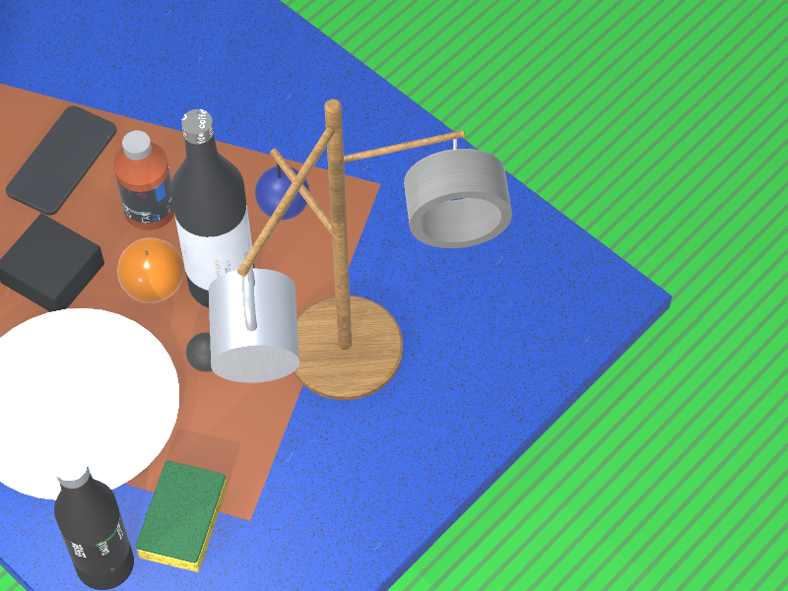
### Distance between the sponge at [181, 516] and the mug at [253, 326] please
In feet, please. Round it. Reply in plain English.
1 ft or so.

### distance from camera to the ball at [275, 191]? In feet, please. Round it. Reply in plain English.
Close to 6 ft.

### Tell me how far into the scene the phone at [61, 160] sits, measured from the camera. In feet, please. Round it. Reply in plain English.
Looks like 7 ft.

### camera to the sponge at [181, 516] distance pls
In feet, please. Round it. Reply in plain English.
About 6 ft from the camera.

### Need depth of the mug at [253, 326] from the camera. In feet, please. Round it. Reply in plain English.
That's 5 ft.

### The spot at [35, 491] or the spot at [4, 577]: which one is nearer the camera? Reply in plain English.
The spot at [35, 491].

### How far off is the spot at [358, 349] from whoever took this picture? In feet, please. Round it. Reply in plain English.
Estimated at 7 ft.

